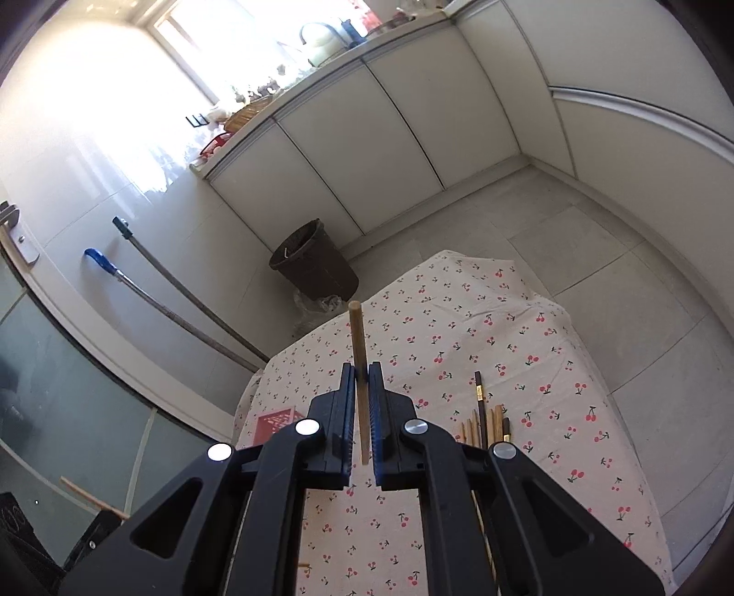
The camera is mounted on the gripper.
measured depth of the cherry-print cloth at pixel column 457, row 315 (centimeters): 40
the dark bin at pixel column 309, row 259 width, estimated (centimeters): 22
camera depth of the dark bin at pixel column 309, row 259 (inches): 38
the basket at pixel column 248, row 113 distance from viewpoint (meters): 0.93
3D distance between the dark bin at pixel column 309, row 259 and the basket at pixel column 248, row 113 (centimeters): 72
